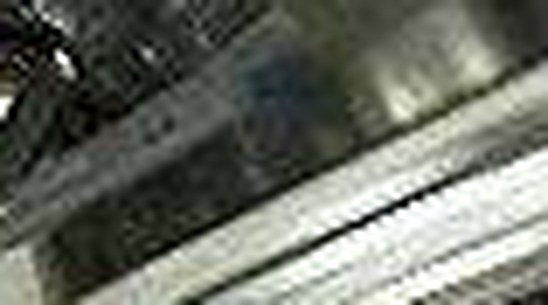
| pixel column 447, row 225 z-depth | 0.174 m |
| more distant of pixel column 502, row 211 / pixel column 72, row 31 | Pixel column 72, row 31 |
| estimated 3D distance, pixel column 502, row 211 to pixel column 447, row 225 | 0.015 m |
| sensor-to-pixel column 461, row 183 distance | 0.170 m |
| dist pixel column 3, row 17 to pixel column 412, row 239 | 0.734 m |
